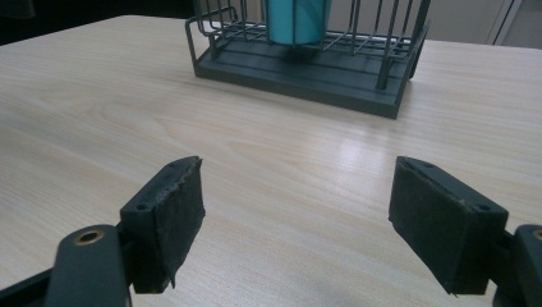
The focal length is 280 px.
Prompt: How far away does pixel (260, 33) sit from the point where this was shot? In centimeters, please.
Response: Pixel (260, 33) sits about 33.0 centimeters away.

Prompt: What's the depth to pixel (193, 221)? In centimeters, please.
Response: It's 8.7 centimeters away.

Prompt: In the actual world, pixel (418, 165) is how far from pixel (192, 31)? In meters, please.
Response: That's roughly 0.496 meters.

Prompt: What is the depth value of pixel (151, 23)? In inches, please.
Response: Depth: 21.5 inches.

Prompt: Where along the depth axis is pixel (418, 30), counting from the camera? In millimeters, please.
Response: Somewhere near 233 millimeters.

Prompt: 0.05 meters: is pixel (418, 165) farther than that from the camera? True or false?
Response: True

